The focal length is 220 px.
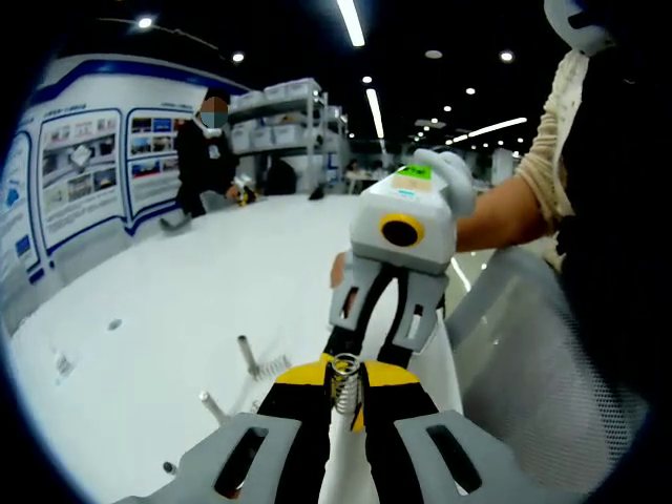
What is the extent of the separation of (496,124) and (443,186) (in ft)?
20.153

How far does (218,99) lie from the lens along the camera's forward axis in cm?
98.4

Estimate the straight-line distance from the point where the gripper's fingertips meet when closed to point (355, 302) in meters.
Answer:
0.053

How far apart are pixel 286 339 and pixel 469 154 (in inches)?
259.12

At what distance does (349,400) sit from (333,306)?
0.232 ft

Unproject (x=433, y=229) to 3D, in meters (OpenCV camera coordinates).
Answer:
(0.055, -0.016, 0.122)

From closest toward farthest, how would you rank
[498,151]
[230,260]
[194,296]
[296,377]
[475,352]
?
[296,377]
[475,352]
[194,296]
[230,260]
[498,151]

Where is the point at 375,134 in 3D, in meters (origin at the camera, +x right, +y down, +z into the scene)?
(0.960, -3.288, 5.312)

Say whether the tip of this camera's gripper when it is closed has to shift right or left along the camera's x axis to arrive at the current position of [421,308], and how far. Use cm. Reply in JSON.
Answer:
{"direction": "right", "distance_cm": 5.6}

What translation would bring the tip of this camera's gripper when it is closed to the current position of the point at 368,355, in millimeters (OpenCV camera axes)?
(34, 71, 156)

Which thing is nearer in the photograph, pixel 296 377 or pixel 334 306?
pixel 296 377

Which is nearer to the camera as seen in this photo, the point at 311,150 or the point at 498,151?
the point at 311,150

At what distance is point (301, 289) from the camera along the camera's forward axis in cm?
42.6

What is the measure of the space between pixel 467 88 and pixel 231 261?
4.716 metres

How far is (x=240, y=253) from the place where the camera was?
0.591 m

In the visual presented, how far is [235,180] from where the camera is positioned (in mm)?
1356

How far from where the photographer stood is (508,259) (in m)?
0.243

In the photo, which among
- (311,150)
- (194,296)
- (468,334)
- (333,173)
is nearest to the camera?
(468,334)

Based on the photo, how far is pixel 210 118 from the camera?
3.319 ft

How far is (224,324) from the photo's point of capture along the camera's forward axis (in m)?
0.315

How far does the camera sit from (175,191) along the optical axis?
186.3cm

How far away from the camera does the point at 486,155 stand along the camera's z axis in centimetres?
475.3

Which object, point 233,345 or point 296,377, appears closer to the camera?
point 296,377

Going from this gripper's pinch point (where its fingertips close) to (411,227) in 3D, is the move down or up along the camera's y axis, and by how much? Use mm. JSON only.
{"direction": "up", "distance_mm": 76}

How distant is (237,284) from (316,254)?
0.223 meters

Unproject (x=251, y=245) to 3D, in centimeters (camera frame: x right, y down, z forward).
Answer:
(-27.6, -3.7, 65.8)

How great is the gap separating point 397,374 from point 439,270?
0.296ft
